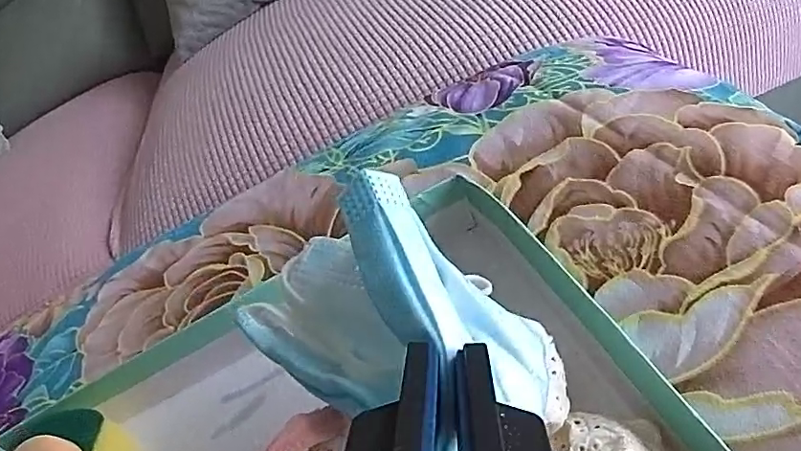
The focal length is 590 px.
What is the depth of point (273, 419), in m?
0.231
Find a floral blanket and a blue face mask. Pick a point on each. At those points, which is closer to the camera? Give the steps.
Floral blanket: pixel (723, 214), depth: about 22.5 cm
Blue face mask: pixel (350, 360), depth: about 14.1 cm
Depths: 14.1 < 22.5
Closer to the camera: blue face mask
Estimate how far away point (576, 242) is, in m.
0.248
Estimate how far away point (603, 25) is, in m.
0.452
